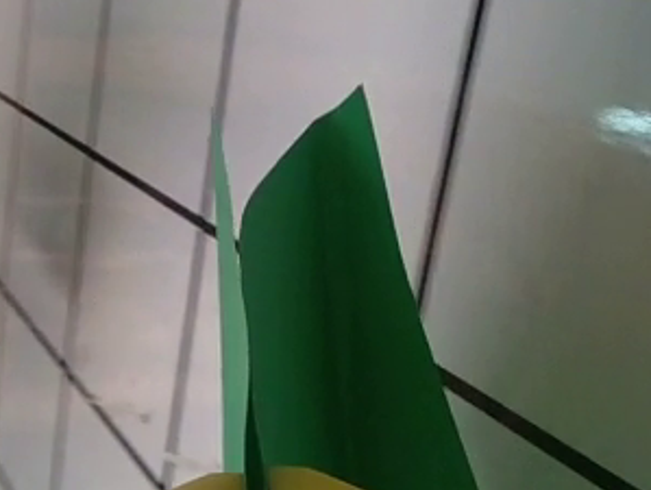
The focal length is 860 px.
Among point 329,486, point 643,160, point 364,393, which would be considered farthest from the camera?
point 643,160

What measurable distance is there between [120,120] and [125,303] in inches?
2.79

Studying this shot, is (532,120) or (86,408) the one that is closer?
(532,120)

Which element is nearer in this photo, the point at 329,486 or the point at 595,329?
the point at 329,486

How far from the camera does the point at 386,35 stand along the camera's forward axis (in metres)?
0.206

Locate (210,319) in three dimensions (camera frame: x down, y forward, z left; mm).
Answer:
(24, 277, 38)

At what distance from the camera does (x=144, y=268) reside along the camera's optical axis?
31.4 centimetres

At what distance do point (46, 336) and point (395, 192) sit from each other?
25.2cm

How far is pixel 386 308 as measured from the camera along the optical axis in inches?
4.85

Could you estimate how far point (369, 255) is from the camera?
0.124m

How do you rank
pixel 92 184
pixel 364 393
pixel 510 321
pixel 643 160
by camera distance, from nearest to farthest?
pixel 364 393 → pixel 643 160 → pixel 510 321 → pixel 92 184

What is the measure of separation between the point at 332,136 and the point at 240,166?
0.138m

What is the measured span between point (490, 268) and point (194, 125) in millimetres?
132

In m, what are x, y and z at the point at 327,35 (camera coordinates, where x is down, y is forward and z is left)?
(-0.055, 0.224, 0.000)

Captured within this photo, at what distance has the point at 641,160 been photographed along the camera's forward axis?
0.510 feet

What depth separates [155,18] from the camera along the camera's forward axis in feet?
0.987

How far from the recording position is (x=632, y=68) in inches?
6.13

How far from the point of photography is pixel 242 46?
0.256 m

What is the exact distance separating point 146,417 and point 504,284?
178 millimetres

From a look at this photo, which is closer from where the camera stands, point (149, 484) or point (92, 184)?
point (149, 484)

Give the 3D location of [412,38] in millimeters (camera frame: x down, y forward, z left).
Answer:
(-48, 199, -20)

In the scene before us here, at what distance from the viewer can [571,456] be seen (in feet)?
0.556

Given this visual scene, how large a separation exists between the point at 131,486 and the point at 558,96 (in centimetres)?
23.2
